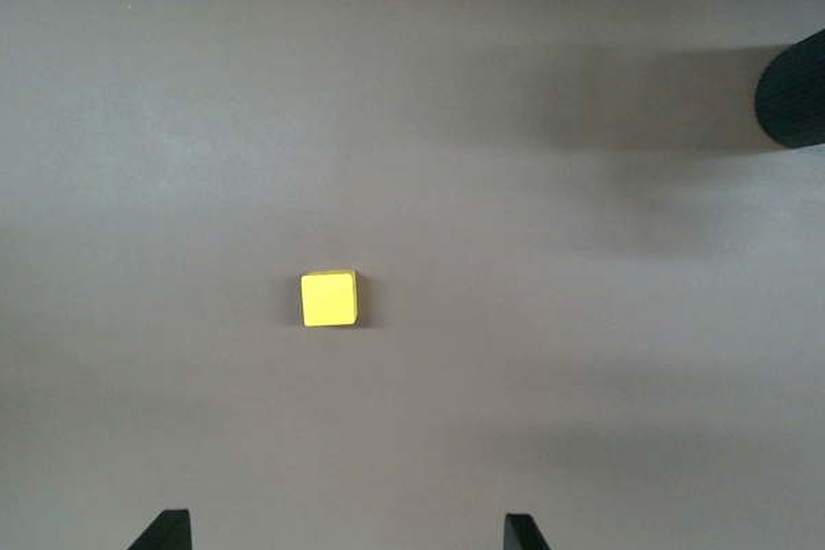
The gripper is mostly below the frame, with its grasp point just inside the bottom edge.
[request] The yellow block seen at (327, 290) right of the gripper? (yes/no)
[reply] no
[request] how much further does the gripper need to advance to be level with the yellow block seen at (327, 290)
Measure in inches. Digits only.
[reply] 14.2
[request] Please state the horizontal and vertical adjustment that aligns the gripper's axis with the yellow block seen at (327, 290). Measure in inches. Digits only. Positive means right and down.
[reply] (-1.7, -2.4)
